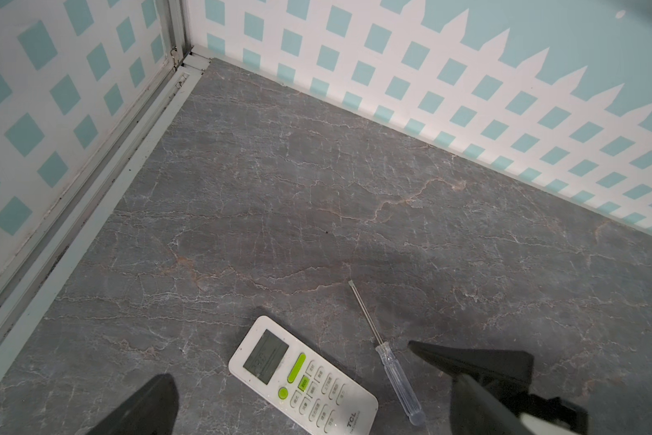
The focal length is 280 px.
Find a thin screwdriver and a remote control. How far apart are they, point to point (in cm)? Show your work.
Thin screwdriver: pixel (407, 398), depth ≈ 28.4 cm
Remote control: pixel (275, 364), depth ≈ 25.4 cm
Gap in the image plane ≈ 14.0 cm
Depth gap = 28.4 − 25.4 = 3.0 cm
Total distance = √(gap in the image plane² + depth gap²) = √(14.0² + 3.0²) = 14.3 cm
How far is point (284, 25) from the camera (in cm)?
40.7
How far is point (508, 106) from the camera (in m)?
0.430
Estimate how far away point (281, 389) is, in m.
0.246
